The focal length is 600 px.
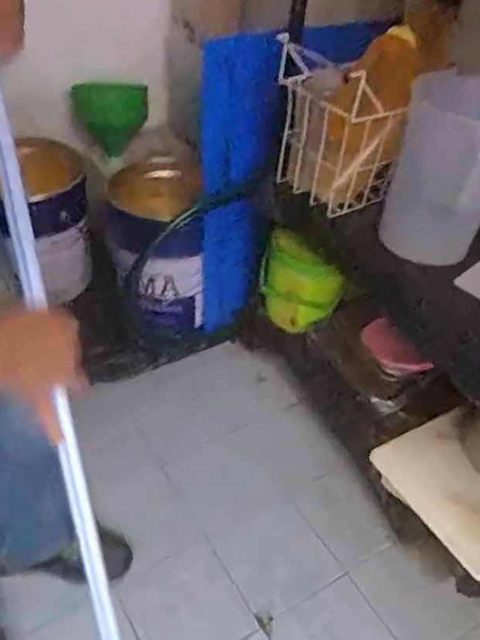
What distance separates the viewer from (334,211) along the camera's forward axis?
46.41 inches

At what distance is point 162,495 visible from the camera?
1242 mm

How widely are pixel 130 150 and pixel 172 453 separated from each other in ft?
2.711

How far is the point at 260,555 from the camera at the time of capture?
1.179m

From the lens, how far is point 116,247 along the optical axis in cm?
159.6

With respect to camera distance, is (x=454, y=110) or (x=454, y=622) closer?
(x=454, y=110)

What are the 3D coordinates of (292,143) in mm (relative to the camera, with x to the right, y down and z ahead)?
(101, -341, 1176)

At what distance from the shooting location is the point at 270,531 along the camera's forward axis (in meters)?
1.223

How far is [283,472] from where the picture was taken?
1.330 m

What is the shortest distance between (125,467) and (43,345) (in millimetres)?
734

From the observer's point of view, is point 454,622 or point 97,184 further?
point 97,184

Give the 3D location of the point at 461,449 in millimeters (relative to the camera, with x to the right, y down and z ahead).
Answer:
(450, 264, 1229)

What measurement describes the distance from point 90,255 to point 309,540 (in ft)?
2.990

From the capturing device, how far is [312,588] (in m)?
1.131

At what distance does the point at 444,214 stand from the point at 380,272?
29.3 centimetres

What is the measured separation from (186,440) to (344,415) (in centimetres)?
35.8

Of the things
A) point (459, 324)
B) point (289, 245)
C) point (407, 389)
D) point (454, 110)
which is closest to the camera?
point (454, 110)

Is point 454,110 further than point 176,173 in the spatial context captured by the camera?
No

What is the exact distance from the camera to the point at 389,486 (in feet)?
3.829

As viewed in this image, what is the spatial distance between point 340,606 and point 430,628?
16.6 centimetres

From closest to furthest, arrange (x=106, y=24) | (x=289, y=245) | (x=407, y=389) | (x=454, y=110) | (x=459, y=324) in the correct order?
(x=454, y=110) < (x=459, y=324) < (x=407, y=389) < (x=289, y=245) < (x=106, y=24)

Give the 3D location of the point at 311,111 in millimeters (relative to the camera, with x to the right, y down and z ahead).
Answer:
(127, -374, 1098)

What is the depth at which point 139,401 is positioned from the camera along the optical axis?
1367mm
